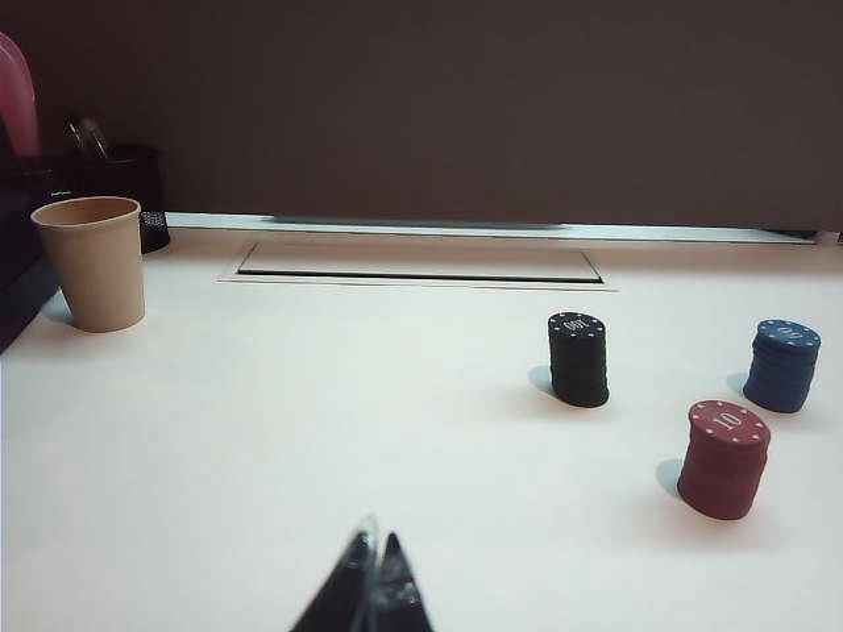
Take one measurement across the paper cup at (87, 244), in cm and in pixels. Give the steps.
Actual size ≈ 11.2 cm
Opposite edges: (85, 197), (93, 332)
Size in the image = √((93 - 85)² + (332 - 197)²) = 135 px
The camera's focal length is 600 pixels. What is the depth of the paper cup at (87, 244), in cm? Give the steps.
Depth = focal length × actual size / size in the image = 600 × 11.2 / 135 = 49.8 cm
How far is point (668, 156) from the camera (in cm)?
68.1
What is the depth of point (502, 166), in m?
0.686
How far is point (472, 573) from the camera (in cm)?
29.1
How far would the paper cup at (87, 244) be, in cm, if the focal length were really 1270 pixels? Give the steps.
Depth = focal length × actual size / size in the image = 1270 × 11.2 / 135 = 105.4 cm
